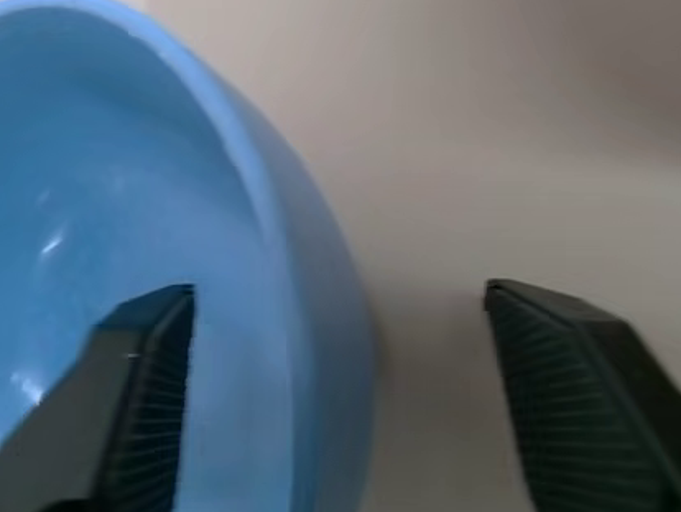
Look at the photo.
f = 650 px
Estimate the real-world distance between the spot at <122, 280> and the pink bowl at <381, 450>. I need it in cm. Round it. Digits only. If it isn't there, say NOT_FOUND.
NOT_FOUND
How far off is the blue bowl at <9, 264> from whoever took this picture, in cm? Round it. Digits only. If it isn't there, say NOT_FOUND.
16
